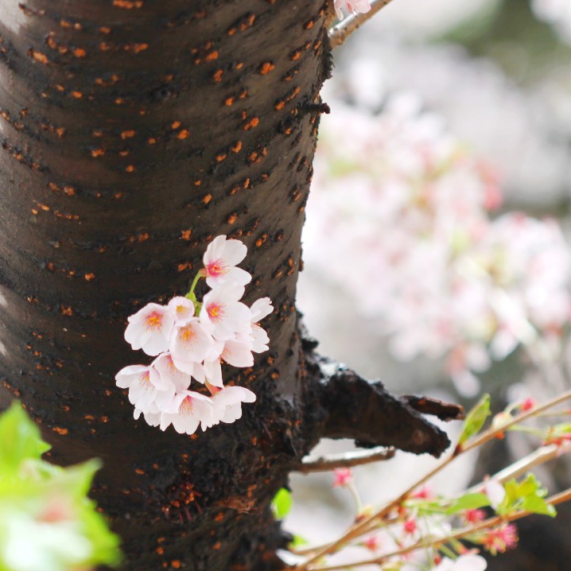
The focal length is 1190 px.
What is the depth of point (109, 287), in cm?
48.5
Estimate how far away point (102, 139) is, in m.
0.449
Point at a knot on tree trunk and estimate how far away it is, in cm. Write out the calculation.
Pixel: (370, 411)
Edge pixels: (306, 388), (451, 439)
Size in the image = √((451 - 306)² + (439 - 388)²) = 154 px
Physical size ≈ 7.7 cm
Distance = focal length · physical size / size in the image = 1190 · 7.7 / 154 = 59.5 cm
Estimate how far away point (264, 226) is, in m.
0.500
